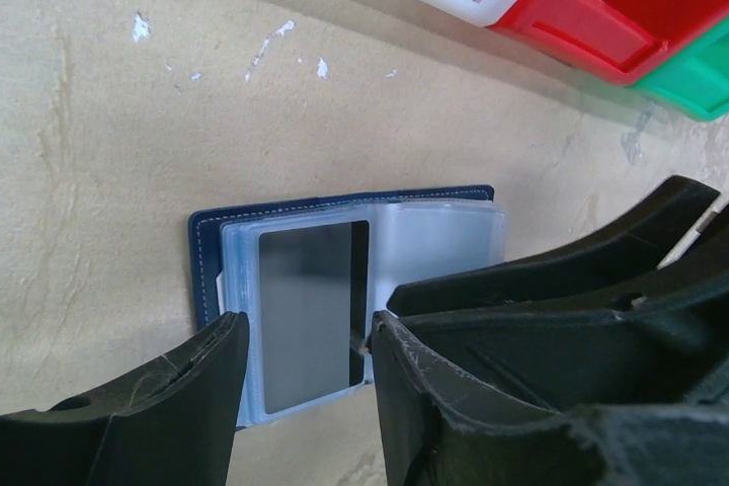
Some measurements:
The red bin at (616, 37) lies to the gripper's right.
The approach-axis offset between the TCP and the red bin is 14 cm.
